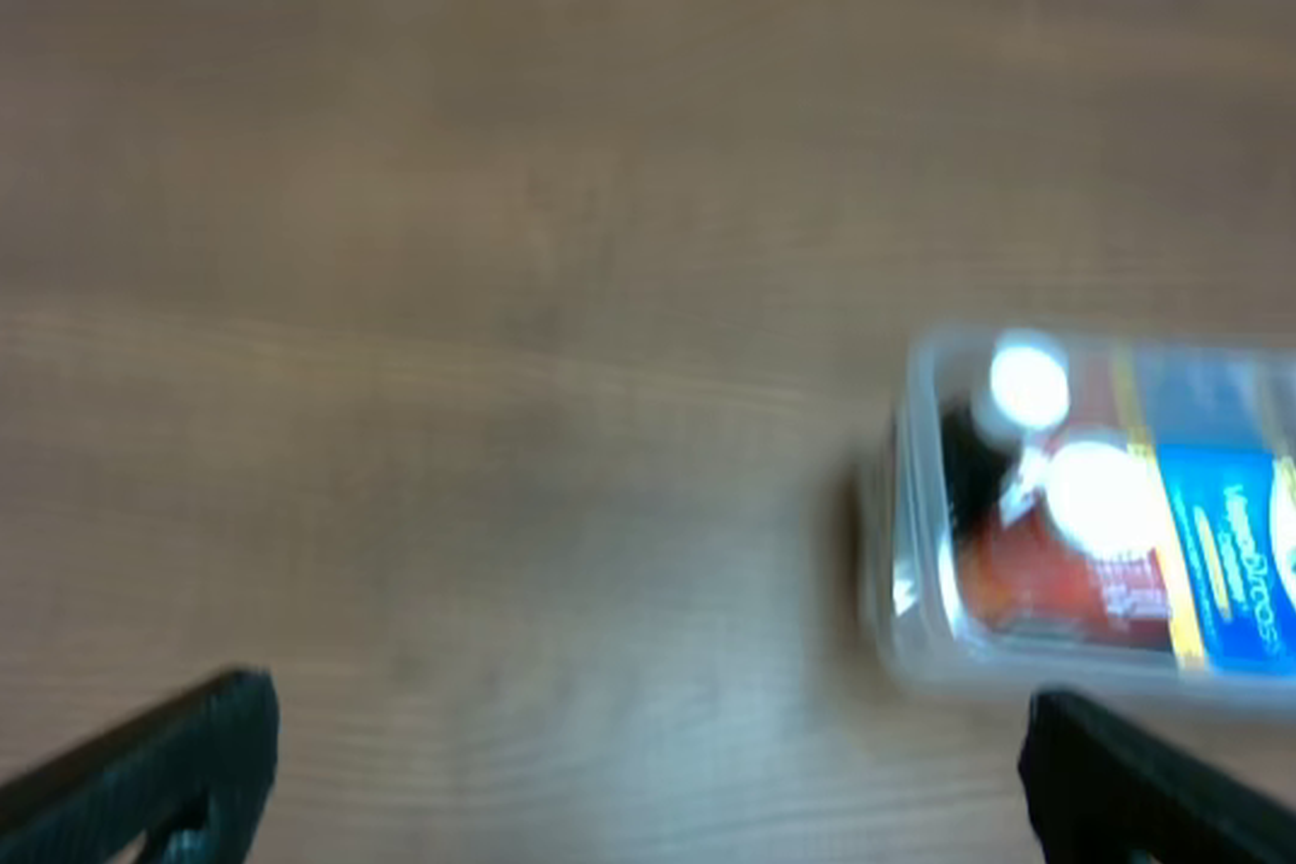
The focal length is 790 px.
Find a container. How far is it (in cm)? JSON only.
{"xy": [1104, 498], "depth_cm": 24.6}
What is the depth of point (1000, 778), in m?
0.33
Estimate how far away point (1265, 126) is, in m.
0.54
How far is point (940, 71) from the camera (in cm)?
53.6
